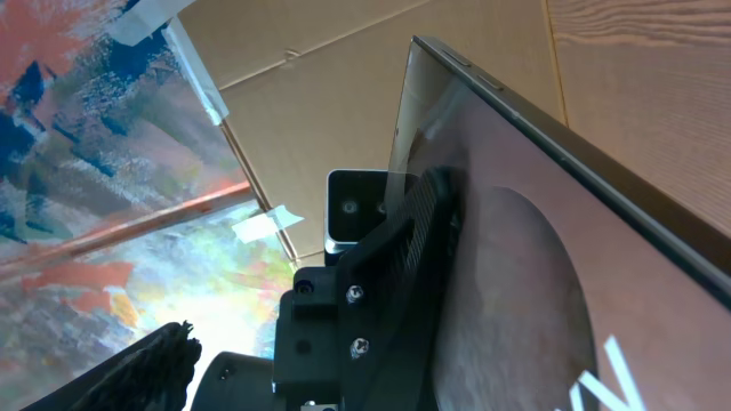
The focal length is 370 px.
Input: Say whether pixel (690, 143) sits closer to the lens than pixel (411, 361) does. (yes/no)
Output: no
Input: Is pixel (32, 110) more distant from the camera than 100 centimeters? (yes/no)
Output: no
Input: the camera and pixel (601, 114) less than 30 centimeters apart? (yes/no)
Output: no
